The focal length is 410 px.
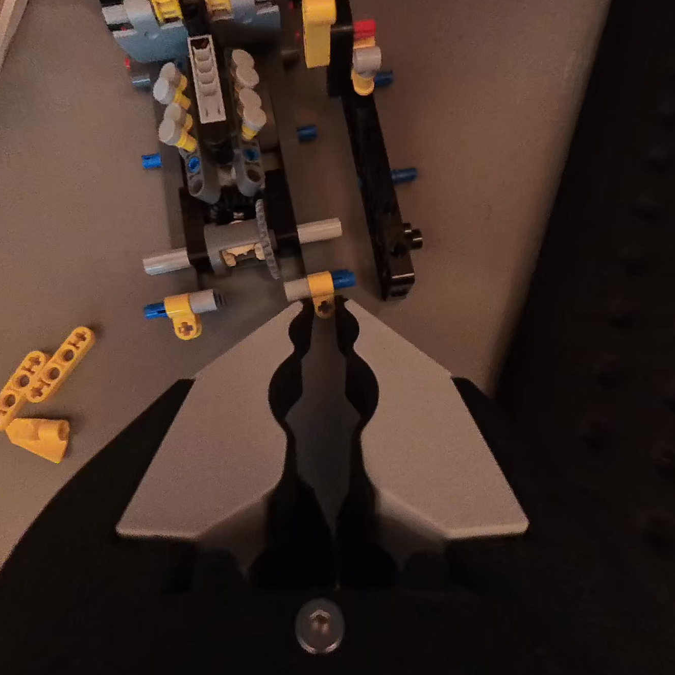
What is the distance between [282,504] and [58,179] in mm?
172

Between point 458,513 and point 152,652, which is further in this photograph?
point 458,513

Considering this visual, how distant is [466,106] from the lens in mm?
183

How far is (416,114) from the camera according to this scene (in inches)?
7.16

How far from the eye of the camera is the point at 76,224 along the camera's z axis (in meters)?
0.164

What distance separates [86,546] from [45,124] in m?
0.188

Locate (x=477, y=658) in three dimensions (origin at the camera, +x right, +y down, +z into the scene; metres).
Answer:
(0.016, 0.037, 0.047)

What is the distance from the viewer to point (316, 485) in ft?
0.480

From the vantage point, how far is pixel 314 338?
158mm

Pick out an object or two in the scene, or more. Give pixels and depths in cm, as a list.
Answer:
- grey table (476,61): 18.9 cm
- yellow connector (321,286): 13.7 cm
- half-built lego chassis (221,124): 12.7 cm

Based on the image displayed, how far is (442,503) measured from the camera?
0.068m

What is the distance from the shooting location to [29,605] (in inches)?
2.12

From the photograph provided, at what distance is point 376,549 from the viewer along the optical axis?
14.2 centimetres

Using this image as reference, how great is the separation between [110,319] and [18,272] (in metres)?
0.042

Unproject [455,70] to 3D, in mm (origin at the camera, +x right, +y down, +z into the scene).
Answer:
(53, -120, 187)

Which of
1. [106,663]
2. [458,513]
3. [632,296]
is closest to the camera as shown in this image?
[106,663]

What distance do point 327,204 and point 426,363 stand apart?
97 millimetres
